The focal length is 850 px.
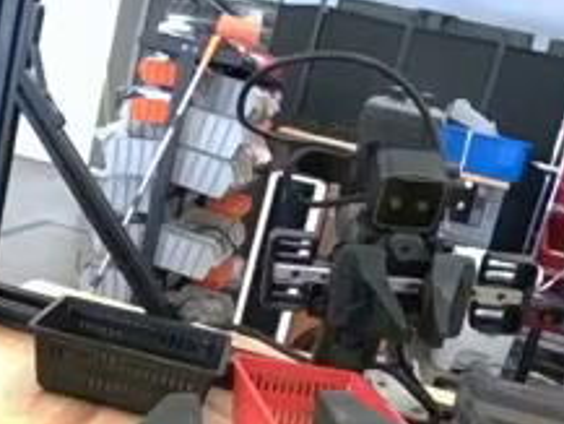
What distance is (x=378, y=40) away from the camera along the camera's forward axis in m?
3.970

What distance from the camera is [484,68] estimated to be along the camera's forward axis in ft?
12.774

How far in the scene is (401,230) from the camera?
0.597 m

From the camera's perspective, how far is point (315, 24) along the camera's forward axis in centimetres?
396.6

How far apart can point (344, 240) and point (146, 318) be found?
0.722ft

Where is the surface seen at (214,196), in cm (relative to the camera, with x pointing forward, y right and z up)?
(271.9, -22.6, 4.7)

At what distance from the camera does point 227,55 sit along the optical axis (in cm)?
274.1

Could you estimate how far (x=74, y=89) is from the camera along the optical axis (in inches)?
153.01

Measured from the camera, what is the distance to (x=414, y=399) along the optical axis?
0.755m

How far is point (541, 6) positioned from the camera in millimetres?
4131

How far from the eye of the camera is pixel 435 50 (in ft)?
12.898

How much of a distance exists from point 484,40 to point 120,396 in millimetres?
3506

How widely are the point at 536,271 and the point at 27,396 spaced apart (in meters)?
0.383

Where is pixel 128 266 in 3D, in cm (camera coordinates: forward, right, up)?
(73.8, -13.8, -4.9)

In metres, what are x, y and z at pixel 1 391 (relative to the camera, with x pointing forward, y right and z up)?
(0.612, -0.214, -0.136)
